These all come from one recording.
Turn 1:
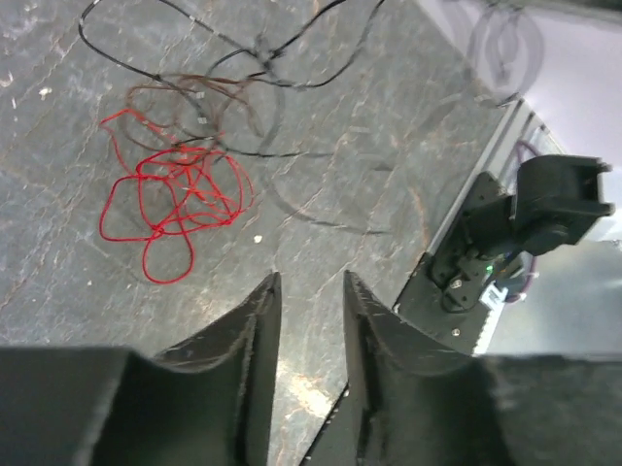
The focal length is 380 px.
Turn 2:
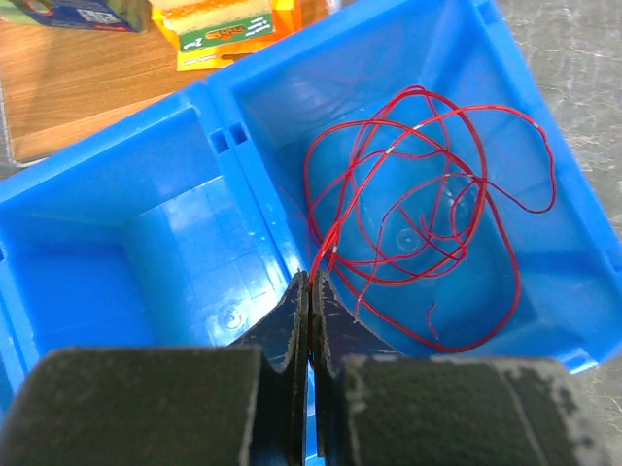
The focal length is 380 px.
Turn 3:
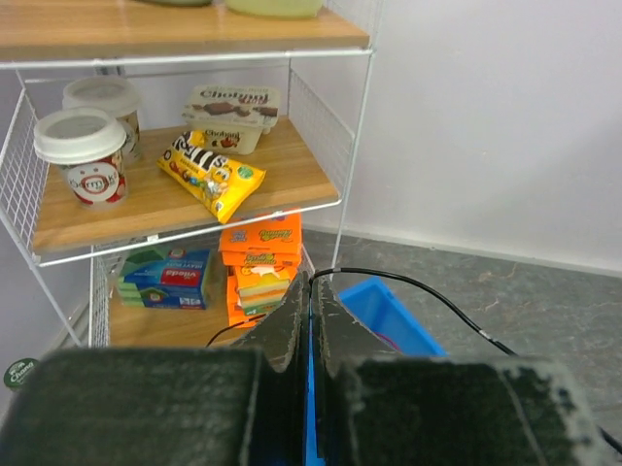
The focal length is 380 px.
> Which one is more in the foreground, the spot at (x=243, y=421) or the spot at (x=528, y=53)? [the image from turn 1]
the spot at (x=243, y=421)
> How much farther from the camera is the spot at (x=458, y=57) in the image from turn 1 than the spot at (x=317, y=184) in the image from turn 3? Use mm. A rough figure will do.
161mm
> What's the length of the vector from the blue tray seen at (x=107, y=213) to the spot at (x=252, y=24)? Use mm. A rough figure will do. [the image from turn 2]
174mm
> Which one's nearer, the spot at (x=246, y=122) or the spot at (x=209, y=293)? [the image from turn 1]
the spot at (x=209, y=293)
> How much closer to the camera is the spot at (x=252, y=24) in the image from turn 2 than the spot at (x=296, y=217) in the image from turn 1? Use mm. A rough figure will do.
110mm
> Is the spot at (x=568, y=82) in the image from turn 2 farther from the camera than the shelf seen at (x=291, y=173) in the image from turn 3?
no
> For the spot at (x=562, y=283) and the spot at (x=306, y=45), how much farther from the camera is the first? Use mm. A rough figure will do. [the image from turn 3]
405mm
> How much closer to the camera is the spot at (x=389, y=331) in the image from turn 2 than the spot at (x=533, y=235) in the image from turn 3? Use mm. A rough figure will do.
440mm
